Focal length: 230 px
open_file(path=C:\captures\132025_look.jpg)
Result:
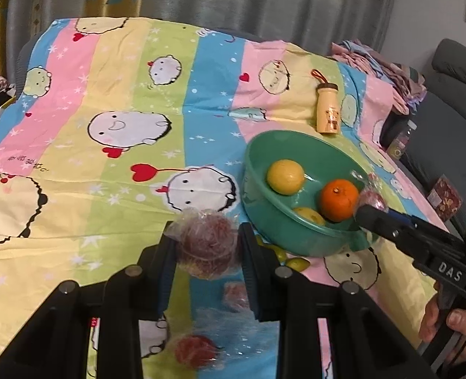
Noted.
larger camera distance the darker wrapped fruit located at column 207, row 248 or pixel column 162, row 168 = pixel column 162, row 168
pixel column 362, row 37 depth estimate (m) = 0.984
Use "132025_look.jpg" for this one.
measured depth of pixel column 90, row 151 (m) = 0.312
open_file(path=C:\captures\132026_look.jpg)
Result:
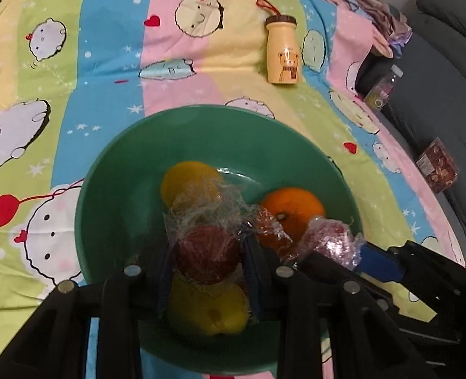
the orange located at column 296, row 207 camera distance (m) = 0.179
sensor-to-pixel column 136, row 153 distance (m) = 0.168
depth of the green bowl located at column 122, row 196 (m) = 0.167
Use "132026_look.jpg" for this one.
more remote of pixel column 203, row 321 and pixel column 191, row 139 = pixel column 191, row 139
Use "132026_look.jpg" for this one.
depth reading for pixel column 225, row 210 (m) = 0.116
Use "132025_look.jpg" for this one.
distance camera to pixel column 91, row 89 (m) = 0.415
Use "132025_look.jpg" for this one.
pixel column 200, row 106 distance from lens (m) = 0.524
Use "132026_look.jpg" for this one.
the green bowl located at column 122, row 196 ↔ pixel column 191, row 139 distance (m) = 0.082
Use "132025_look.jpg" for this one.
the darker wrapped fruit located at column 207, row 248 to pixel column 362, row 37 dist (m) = 1.533
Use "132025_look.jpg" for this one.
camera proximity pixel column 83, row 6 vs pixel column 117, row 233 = pixel column 117, row 233
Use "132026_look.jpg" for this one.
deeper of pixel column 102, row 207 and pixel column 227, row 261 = pixel column 102, row 207
